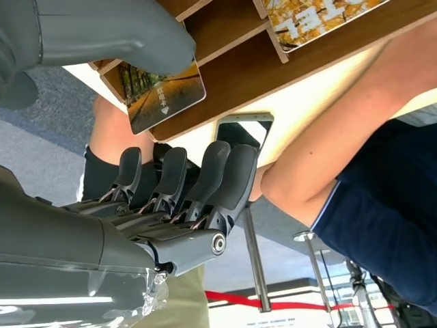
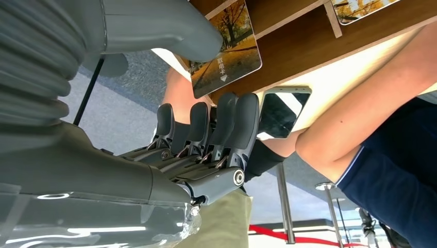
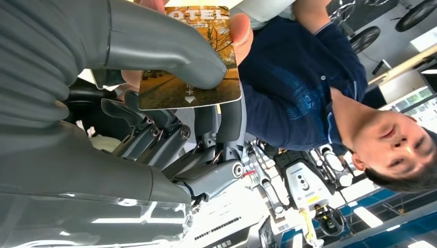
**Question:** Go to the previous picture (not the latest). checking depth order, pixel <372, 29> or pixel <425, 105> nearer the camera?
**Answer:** pixel <372, 29>

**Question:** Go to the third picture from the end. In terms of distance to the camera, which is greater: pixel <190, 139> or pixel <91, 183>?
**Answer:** pixel <91, 183>

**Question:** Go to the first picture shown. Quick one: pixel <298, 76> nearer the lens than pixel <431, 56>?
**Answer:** yep

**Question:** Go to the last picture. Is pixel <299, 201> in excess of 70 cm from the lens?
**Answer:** yep

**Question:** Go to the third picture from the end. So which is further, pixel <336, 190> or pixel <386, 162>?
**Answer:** pixel <386, 162>

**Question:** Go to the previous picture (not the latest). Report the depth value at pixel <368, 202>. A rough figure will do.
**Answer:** 42 cm

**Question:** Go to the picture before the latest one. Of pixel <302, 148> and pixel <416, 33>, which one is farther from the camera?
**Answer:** pixel <302, 148>

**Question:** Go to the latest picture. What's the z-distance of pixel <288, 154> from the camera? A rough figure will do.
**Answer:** 176 cm

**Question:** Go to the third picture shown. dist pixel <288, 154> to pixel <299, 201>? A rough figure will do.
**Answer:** 38 cm

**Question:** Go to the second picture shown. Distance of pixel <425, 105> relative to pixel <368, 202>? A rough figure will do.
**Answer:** 29 cm

